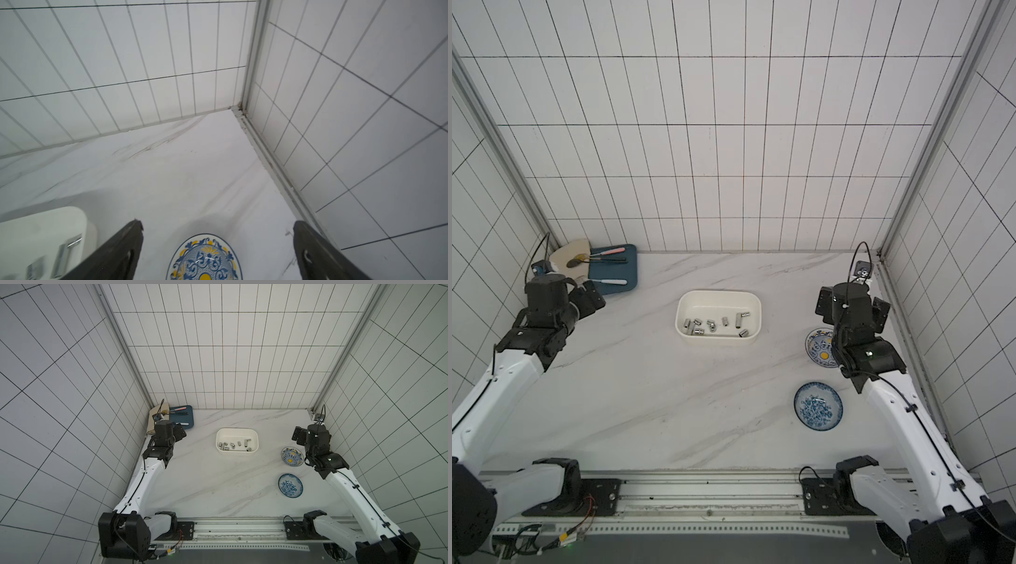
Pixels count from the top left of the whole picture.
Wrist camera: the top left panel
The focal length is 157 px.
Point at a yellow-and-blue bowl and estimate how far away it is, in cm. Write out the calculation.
Pixel: (206, 257)
Opposite edges: (172, 256), (236, 256)
Size in the image = 236 − 172 = 64 px
Physical size ≈ 10.9 cm
Distance = focal length × physical size ÷ size in the image = 157 × 10.9 ÷ 64 = 26.7 cm
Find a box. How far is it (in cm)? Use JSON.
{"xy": [48, 223], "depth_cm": 31.2}
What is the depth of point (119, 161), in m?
0.439
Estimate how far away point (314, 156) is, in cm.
37.9
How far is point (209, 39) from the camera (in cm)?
44.1
